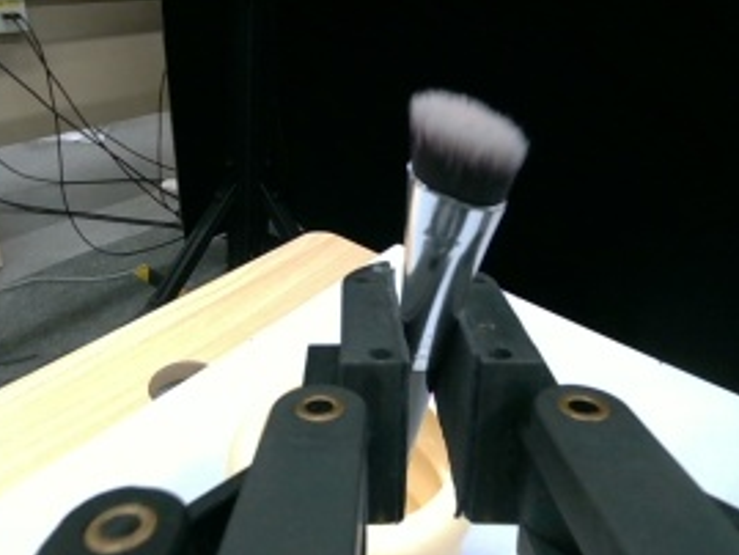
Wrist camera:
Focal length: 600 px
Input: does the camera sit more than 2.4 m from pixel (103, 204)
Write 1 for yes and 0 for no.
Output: 0
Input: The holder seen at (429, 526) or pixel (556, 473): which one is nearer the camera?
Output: pixel (556, 473)
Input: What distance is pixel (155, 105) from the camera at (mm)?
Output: 1642
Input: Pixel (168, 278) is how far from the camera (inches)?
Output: 54.6
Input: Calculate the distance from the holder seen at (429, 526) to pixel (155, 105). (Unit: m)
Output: 1.654
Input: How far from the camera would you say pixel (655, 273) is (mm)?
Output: 893
